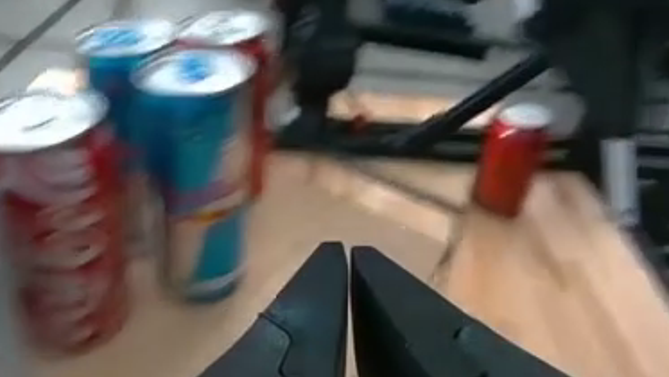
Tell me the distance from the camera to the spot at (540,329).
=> The spot at (540,329) sits about 53.9 centimetres away.
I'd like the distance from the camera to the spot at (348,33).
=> 67.0 centimetres or so.
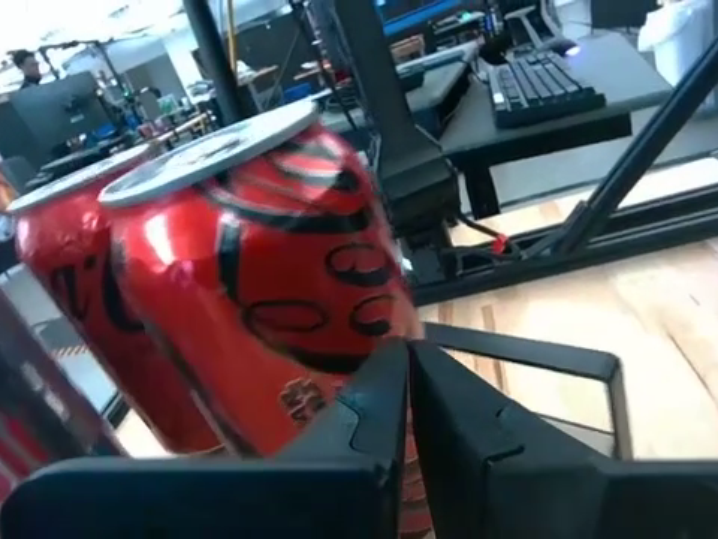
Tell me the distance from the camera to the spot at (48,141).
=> The spot at (48,141) sits about 350.5 centimetres away.
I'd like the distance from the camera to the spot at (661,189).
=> 55.2 centimetres or so.
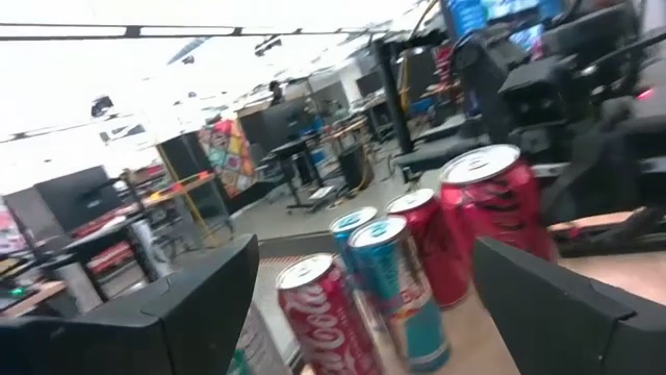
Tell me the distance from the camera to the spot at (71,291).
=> The spot at (71,291) sits about 256.4 centimetres away.
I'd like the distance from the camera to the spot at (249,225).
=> 480.8 centimetres or so.
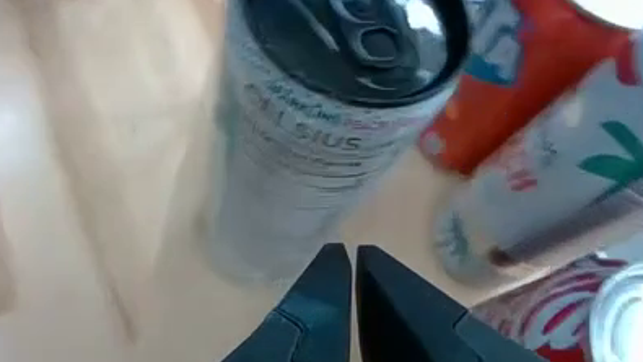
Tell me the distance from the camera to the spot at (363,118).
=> The spot at (363,118) sits about 11.6 centimetres away.
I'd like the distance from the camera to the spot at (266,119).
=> 12.6 centimetres or so.
